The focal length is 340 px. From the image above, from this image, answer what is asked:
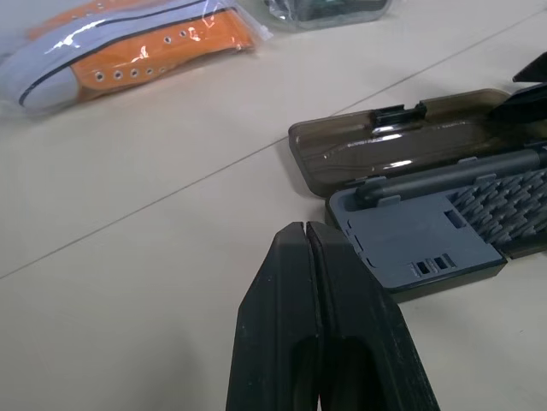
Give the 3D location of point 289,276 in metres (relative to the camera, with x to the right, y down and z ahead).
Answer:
(0.003, 0.014, 0.068)

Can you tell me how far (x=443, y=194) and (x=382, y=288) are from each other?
0.549ft

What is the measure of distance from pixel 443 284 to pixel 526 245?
0.057 meters

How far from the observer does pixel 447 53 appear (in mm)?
376

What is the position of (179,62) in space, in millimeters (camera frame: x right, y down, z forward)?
(-101, -158, 367)

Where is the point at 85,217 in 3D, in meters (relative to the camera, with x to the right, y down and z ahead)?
(-0.130, 0.007, 0.234)

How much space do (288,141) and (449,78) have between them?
0.623 ft

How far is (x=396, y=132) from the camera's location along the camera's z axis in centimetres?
27.5

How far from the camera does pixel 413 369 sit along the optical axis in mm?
55

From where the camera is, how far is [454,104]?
291 mm

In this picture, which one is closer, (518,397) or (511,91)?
(518,397)

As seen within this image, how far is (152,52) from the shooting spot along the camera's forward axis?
1.110ft

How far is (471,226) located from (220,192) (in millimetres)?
162

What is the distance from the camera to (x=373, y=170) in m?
0.241

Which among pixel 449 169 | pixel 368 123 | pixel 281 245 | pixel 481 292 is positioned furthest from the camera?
pixel 368 123

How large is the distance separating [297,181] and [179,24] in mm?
235

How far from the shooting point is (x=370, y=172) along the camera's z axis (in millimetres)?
239

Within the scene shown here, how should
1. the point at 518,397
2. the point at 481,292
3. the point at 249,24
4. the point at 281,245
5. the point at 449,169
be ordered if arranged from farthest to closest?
the point at 249,24
the point at 449,169
the point at 481,292
the point at 518,397
the point at 281,245

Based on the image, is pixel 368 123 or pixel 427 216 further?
pixel 368 123

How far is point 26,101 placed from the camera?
0.987ft

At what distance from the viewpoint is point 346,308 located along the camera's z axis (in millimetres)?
62

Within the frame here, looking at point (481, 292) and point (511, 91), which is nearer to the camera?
point (481, 292)

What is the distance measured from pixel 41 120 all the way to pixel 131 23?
0.130 metres
